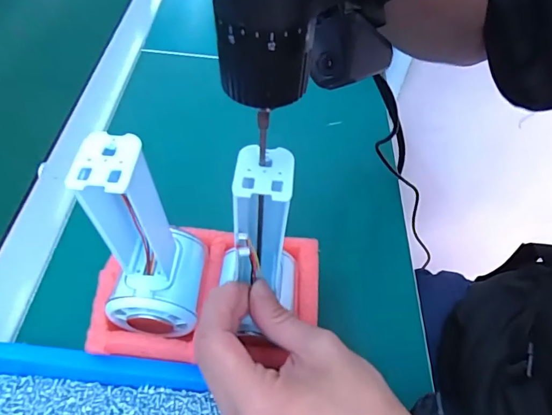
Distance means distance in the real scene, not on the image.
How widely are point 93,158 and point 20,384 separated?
0.177 meters

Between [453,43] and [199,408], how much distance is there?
305 millimetres

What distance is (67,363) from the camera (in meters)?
0.259

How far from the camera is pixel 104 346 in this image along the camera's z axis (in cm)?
25.2

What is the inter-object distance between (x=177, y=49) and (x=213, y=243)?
1.028ft

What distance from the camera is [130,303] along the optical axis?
0.793 ft

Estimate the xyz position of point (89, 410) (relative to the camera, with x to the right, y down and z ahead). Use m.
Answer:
(-0.117, 0.128, 0.258)

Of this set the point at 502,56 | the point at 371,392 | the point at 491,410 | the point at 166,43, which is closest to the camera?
the point at 371,392

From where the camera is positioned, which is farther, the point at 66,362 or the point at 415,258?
the point at 415,258

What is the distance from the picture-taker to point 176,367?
0.849ft

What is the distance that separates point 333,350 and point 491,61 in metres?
0.231

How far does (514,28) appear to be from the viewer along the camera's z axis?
0.273 m

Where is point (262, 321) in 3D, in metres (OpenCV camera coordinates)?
(-0.007, 0.062, 0.223)

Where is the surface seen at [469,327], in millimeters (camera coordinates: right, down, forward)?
(186, 115, 395)

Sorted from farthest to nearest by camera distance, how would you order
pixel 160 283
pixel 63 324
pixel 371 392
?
pixel 63 324 → pixel 160 283 → pixel 371 392

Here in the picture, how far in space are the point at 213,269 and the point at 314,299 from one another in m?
0.073

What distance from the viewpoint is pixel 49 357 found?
0.259m

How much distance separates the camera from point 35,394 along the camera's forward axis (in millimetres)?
260

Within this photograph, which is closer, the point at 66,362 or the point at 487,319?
the point at 66,362

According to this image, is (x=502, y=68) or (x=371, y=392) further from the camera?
(x=502, y=68)

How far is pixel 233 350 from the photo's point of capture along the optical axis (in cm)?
18.9

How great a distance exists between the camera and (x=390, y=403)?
20.1cm

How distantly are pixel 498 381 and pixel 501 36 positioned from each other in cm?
26.7
